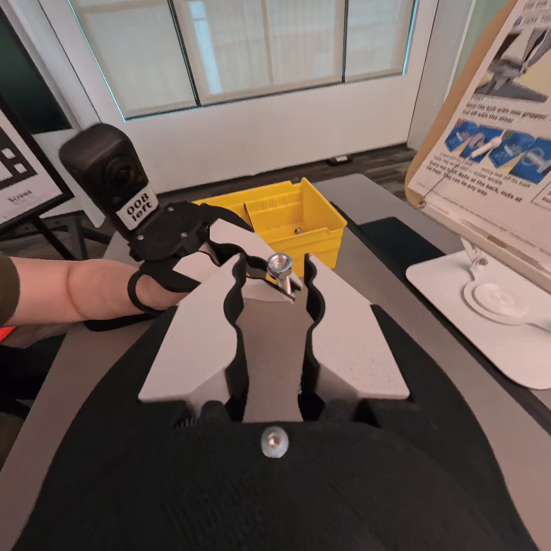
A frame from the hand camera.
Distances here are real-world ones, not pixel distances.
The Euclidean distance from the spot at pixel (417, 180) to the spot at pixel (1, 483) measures 62.7 centimetres.
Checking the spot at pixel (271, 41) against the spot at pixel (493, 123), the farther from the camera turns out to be the spot at pixel (271, 41).
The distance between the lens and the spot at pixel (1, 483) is 26.6 centimetres.
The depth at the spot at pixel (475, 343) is 31.3 centimetres.
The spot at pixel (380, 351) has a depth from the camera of 7.4 centimetres.
